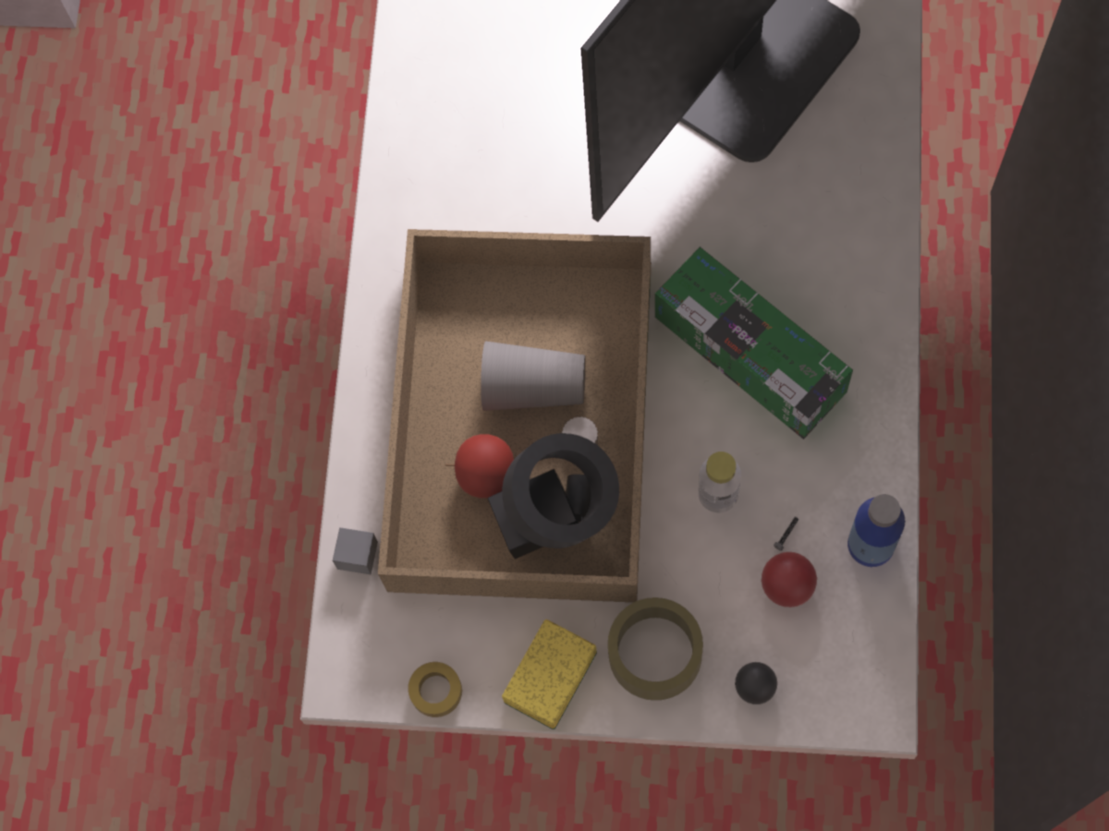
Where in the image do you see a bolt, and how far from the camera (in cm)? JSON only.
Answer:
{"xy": [786, 535], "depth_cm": 206.3}

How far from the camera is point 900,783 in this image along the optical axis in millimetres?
2675

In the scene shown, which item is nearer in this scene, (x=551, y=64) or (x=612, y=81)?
(x=612, y=81)

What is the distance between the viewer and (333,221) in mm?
2987

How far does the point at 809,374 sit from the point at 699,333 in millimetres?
124

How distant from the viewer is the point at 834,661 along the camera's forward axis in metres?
2.025

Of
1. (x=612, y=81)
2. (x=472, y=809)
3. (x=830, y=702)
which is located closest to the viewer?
(x=612, y=81)

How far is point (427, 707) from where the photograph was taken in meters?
2.010

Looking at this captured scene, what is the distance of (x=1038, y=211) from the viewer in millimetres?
2532

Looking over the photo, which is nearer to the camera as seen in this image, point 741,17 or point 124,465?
point 741,17

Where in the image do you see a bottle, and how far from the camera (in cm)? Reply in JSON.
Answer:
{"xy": [719, 482], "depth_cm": 200.1}

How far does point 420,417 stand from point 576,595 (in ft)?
0.859

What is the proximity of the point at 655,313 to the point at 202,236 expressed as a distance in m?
1.071

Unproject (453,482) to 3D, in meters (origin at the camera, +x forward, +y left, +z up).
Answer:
(2.103, 0.107, -0.071)

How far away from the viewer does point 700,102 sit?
222.8 centimetres

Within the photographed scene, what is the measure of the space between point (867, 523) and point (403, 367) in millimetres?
505

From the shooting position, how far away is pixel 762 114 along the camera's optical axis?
2219mm

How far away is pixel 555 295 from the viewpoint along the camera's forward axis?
216.7 cm

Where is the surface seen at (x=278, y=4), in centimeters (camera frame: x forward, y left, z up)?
(311.4, 43.2, 64.5)
